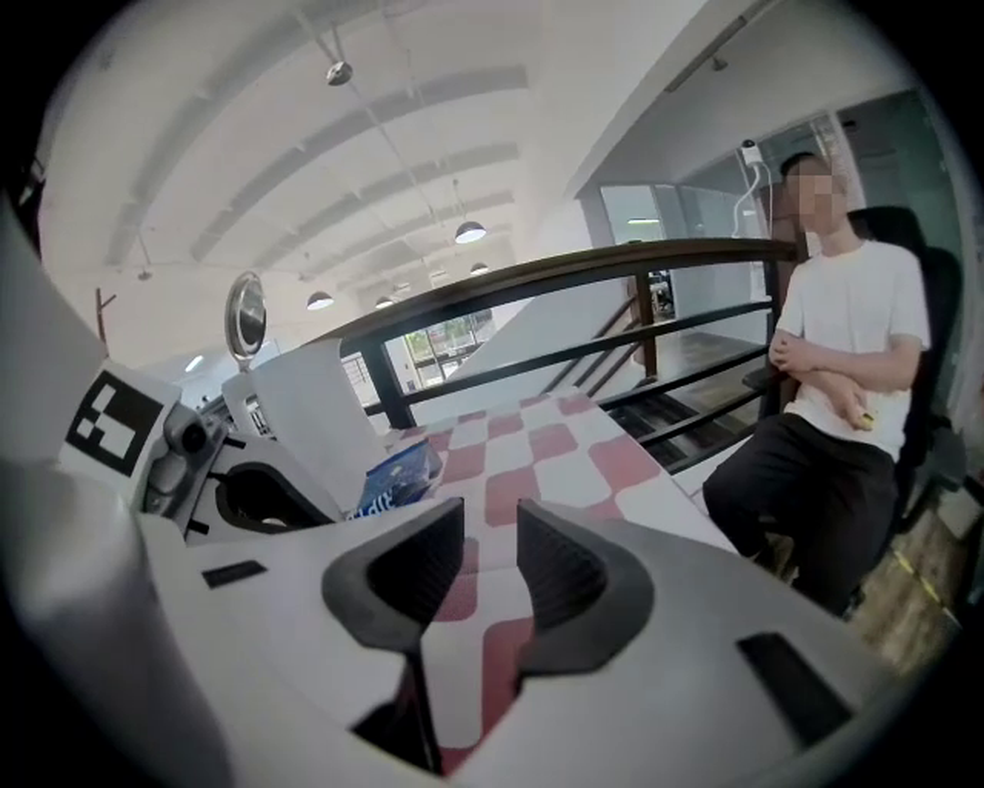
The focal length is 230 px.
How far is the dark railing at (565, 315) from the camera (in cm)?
56.6
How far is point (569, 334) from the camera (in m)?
2.074
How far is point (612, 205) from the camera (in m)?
2.704
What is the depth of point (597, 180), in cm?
236.4
